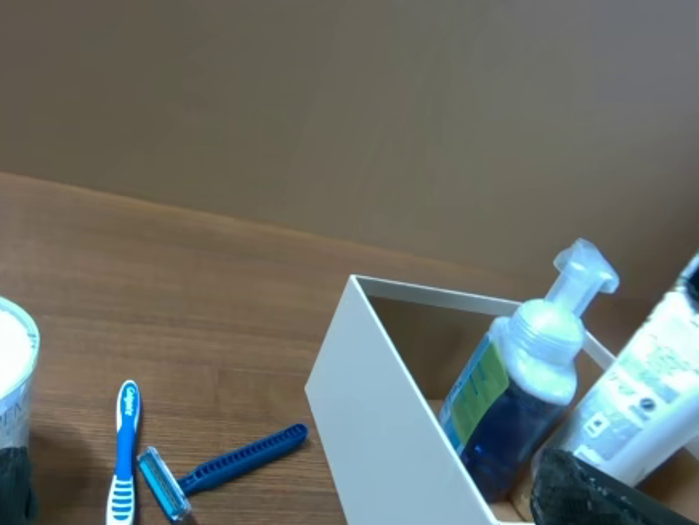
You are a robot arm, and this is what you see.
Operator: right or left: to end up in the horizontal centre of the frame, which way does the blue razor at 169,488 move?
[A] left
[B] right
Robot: [B]
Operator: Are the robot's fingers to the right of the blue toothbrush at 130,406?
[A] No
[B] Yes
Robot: [B]
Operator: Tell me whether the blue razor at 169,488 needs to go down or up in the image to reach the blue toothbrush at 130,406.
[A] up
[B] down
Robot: [A]
